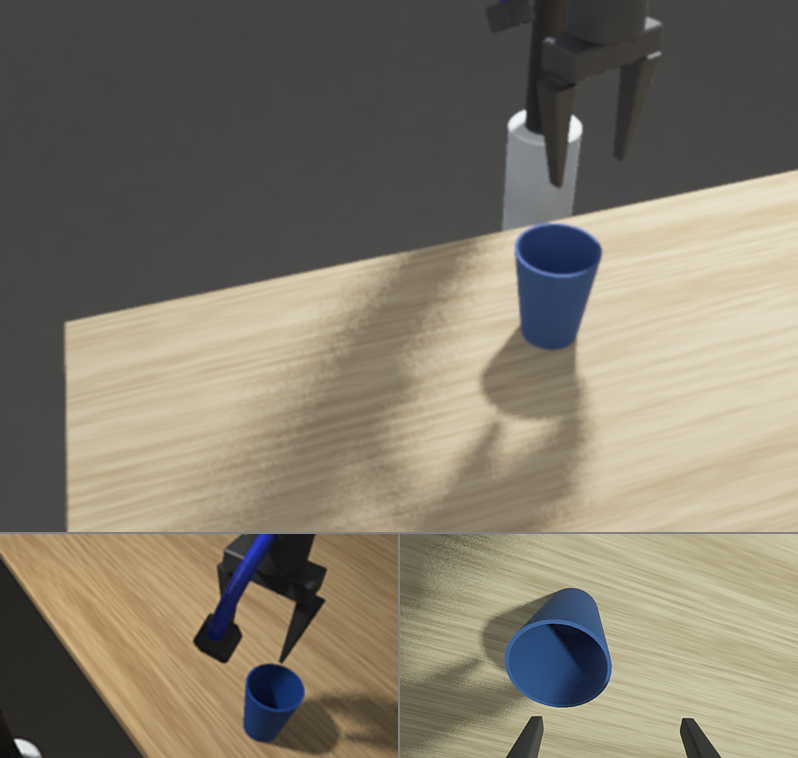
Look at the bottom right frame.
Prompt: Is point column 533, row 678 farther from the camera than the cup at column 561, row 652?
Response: no

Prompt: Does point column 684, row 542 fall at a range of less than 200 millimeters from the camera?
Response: no

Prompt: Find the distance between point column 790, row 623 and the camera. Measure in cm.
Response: 27.9 centimeters.

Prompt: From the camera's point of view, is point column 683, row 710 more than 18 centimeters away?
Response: yes

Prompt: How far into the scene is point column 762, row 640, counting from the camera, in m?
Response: It's roughly 0.290 meters from the lens.

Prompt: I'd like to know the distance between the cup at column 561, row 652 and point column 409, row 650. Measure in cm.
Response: approx 18.6 centimeters

